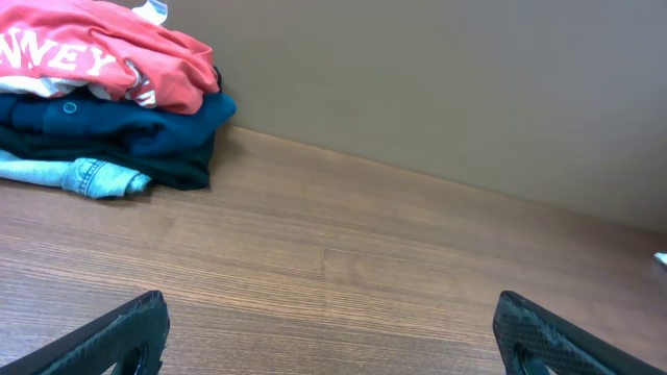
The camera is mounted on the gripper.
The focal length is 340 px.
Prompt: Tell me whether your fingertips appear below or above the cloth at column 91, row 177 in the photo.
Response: below

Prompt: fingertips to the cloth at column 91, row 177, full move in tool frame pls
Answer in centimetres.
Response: 24 centimetres to the left, 7 centimetres down, 23 centimetres forward

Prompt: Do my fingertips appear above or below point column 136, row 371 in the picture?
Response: above

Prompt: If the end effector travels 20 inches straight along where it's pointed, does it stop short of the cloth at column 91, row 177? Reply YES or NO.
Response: NO

